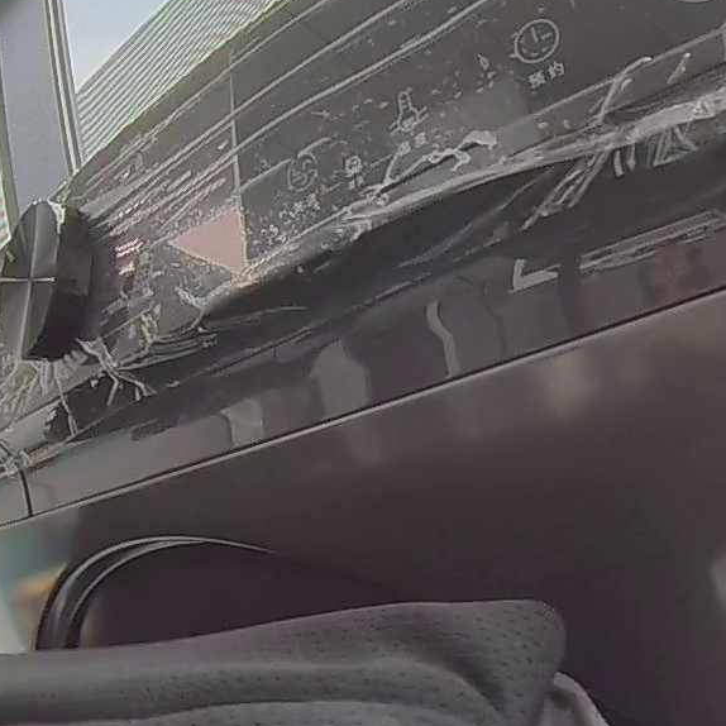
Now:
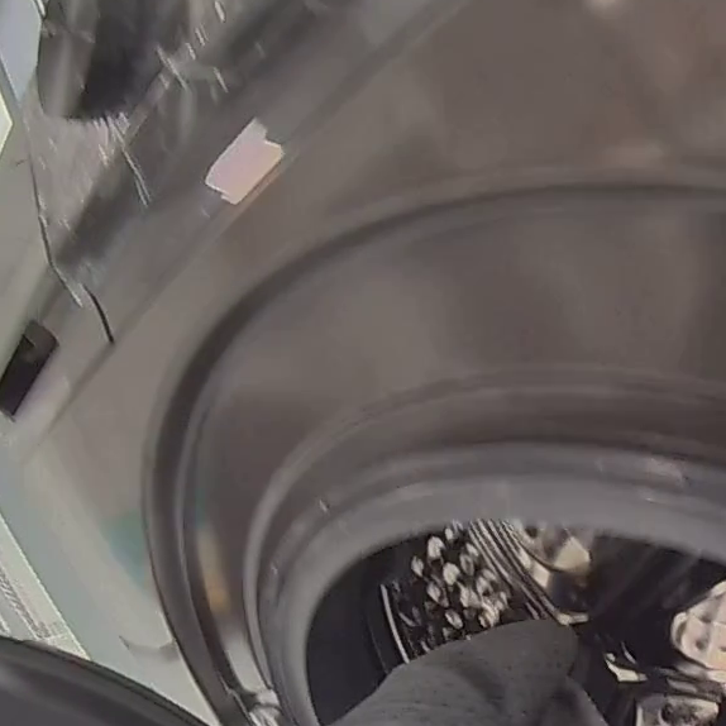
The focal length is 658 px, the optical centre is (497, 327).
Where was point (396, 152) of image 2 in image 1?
[260, 510]
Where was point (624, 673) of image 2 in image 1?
out of view
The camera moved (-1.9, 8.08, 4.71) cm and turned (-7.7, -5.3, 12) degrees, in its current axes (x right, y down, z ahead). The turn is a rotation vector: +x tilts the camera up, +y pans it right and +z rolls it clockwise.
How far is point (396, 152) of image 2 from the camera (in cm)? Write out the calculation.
Same point in image 1: (260, 510)
Lens distortion: too large to triangulate
Depth ~ 14.9 cm
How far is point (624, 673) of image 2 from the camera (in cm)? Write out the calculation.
Same point in image 1: out of view, so can't triangulate
Depth ~ 55.5 cm
